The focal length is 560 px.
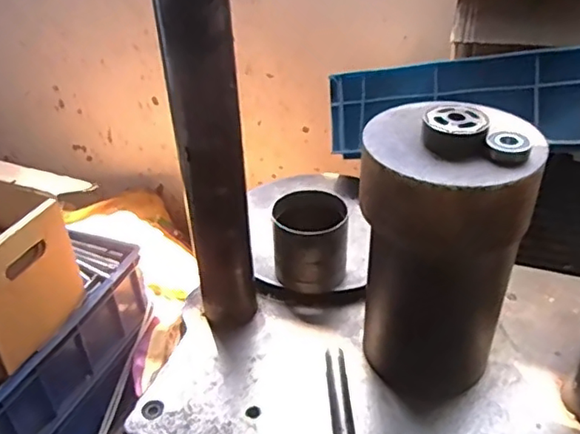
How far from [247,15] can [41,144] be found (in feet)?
2.333

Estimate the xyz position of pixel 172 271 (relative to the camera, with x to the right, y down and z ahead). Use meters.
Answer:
(-0.262, 0.122, 1.239)

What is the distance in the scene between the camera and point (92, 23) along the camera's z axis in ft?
3.762

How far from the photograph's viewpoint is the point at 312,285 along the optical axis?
25.69 inches

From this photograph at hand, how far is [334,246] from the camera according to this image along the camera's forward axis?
2.065 feet

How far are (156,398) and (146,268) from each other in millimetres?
681

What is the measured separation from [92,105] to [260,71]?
441 millimetres

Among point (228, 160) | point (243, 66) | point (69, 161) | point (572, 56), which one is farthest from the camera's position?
point (69, 161)

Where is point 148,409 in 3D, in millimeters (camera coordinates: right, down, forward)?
(-142, 193, 559)

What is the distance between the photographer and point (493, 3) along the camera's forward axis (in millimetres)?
722

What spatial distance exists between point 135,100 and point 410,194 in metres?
0.952

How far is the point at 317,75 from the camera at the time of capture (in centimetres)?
108.8

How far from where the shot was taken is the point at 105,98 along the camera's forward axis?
1.272 m

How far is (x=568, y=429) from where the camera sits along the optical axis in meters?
0.527

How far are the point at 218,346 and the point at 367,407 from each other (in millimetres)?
176

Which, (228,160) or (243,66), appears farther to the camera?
(243,66)

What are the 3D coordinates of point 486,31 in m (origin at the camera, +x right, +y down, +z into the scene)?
(0.250, -0.236, 0.723)

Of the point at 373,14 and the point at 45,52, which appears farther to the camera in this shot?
the point at 45,52

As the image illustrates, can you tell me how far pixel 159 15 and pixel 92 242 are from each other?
2.134 ft

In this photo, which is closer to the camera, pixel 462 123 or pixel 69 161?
pixel 462 123

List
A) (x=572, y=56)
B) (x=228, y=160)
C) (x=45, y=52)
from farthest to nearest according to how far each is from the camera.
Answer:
(x=45, y=52)
(x=572, y=56)
(x=228, y=160)

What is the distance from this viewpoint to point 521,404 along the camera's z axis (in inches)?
21.70

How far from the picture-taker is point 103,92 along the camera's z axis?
49.48 inches
